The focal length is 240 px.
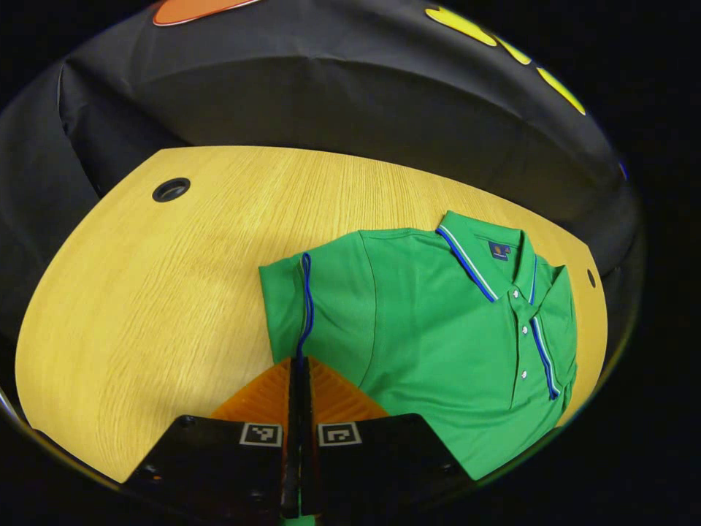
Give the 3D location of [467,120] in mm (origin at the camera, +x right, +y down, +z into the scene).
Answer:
(183, -225, 244)

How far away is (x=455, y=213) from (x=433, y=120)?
155 mm

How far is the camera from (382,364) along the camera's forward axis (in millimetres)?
147

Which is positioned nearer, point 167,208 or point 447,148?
point 167,208

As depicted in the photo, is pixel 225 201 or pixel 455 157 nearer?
pixel 225 201

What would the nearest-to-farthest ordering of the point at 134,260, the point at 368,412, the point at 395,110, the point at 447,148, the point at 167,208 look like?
the point at 368,412 < the point at 134,260 < the point at 167,208 < the point at 395,110 < the point at 447,148

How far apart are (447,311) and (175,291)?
22.8cm

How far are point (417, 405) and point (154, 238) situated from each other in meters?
0.284

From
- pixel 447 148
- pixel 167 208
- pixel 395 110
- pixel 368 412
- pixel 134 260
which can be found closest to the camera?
pixel 368 412

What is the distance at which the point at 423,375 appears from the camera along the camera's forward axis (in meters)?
0.146

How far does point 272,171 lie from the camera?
0.266 meters

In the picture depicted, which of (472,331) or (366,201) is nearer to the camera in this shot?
(472,331)

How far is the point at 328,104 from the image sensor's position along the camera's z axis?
9.72 inches

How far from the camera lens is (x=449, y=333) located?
6.73 inches

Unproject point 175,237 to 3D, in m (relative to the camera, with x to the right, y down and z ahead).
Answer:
(-0.166, -0.029, 0.177)

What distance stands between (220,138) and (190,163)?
0.238 ft

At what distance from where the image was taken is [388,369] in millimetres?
146

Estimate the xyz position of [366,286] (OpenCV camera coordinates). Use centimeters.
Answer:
(1.3, 2.1, 18.5)

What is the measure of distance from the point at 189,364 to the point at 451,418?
0.656ft

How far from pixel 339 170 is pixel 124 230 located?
0.925 feet

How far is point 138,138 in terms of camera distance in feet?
0.760

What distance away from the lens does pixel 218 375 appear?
0.400 ft

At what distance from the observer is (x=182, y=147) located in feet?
0.913
